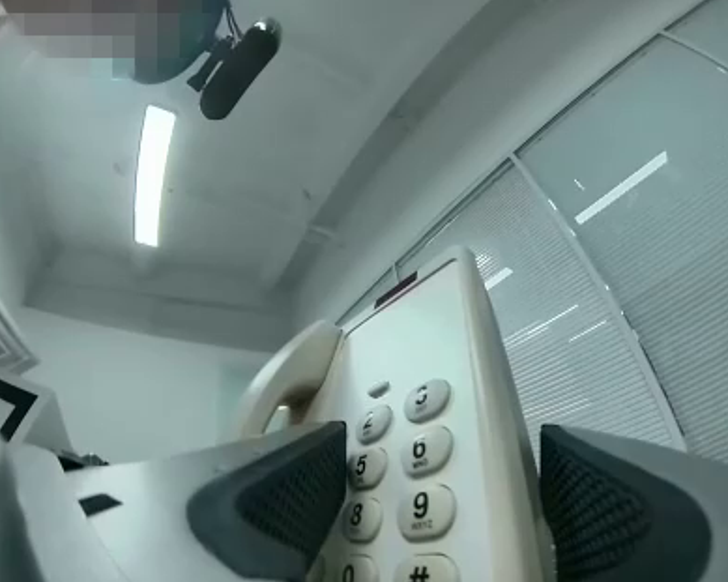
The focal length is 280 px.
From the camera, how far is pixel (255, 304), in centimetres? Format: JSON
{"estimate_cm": 376.9}

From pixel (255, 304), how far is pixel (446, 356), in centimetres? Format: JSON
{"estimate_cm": 394.9}

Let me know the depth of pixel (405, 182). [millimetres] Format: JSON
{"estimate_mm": 2160}

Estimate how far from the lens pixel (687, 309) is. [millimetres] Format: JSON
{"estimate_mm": 530}

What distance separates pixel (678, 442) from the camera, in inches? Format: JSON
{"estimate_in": 18.0}

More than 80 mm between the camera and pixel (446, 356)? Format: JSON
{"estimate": true}

